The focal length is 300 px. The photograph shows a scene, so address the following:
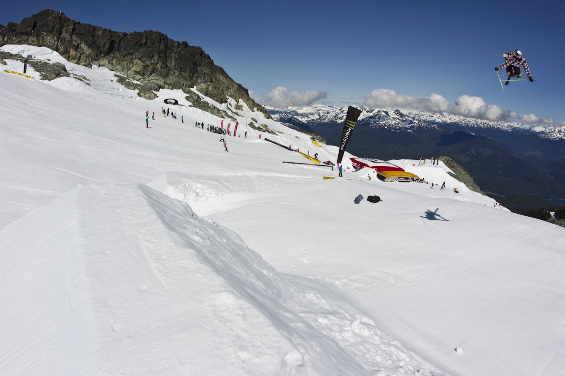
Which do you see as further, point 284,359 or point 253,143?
point 253,143

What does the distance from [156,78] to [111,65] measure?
1151 cm

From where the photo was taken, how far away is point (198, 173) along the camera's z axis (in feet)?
63.5

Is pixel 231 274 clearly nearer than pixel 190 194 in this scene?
Yes

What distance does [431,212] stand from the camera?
15.6 m

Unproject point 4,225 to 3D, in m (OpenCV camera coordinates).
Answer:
(-8.67, 1.17, 9.51)

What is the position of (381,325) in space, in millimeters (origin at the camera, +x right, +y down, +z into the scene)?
(2280, 3164, 7057)

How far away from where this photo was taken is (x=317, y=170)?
1002 inches

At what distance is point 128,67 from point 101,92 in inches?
1336

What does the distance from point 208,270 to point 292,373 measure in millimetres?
1815

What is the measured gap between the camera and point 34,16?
7558 centimetres

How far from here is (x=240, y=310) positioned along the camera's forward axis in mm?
3822

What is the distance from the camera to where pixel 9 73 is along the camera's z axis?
121ft

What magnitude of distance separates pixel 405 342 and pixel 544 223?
46.1ft

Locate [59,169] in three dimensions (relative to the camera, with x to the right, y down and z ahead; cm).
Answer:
(-1102, -94, 1495)

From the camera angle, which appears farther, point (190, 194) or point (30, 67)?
point (30, 67)

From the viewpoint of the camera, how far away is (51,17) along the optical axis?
242ft

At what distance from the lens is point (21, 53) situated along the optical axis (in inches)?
2583

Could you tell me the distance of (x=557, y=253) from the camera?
12.3 m

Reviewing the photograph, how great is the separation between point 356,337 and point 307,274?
3.47 m

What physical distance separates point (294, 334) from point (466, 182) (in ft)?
204

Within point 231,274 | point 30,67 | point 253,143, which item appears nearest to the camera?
point 231,274

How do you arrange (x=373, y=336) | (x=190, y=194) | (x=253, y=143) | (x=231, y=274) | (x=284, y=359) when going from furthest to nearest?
(x=253, y=143) > (x=190, y=194) > (x=373, y=336) > (x=231, y=274) > (x=284, y=359)
